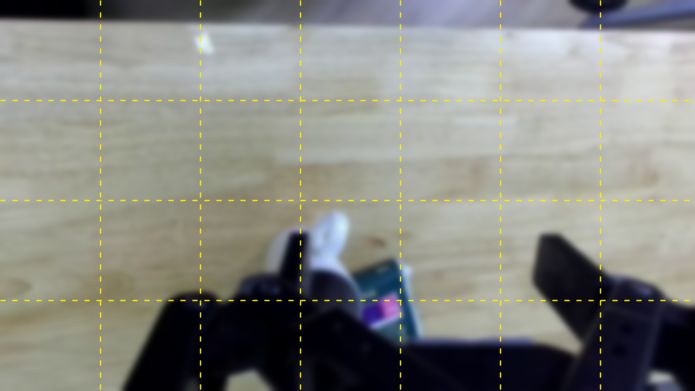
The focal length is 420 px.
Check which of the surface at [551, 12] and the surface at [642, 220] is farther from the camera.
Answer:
the surface at [551, 12]
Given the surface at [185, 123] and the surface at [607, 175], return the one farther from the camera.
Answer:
the surface at [607, 175]
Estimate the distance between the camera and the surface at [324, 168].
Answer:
45.6 cm
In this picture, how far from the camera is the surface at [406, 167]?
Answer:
47.6 cm
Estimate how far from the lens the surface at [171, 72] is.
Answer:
40.0 cm
